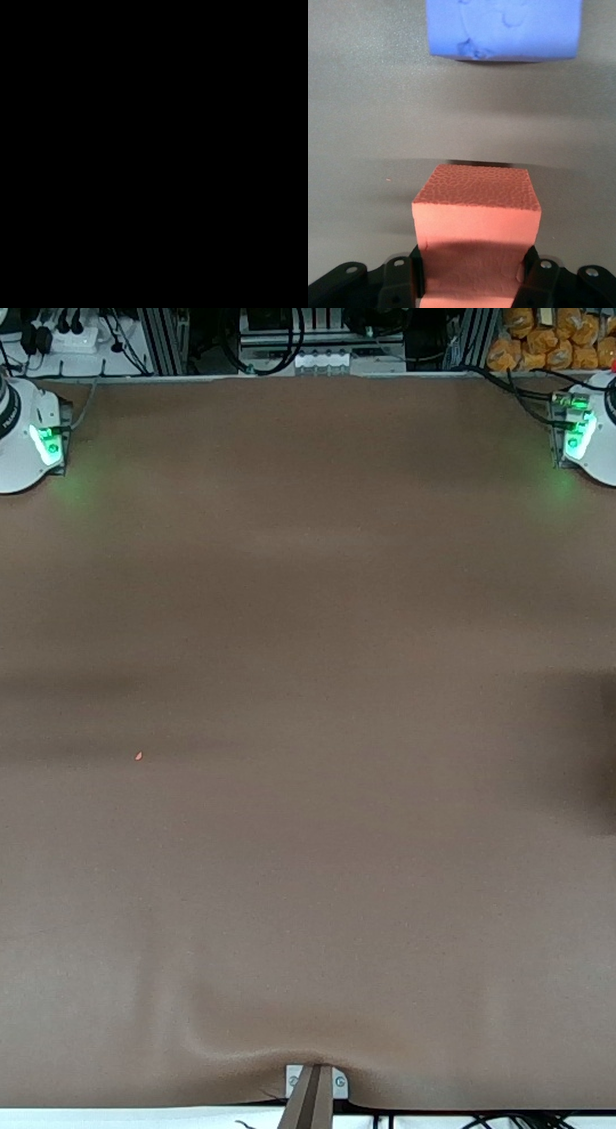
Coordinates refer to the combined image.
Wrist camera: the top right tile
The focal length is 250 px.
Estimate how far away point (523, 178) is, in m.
0.155
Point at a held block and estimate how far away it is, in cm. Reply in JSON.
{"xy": [475, 221], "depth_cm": 11.8}
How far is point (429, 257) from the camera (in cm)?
12.5
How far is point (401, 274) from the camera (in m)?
0.106
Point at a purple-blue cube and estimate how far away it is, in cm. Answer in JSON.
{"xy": [504, 29], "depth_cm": 10.2}
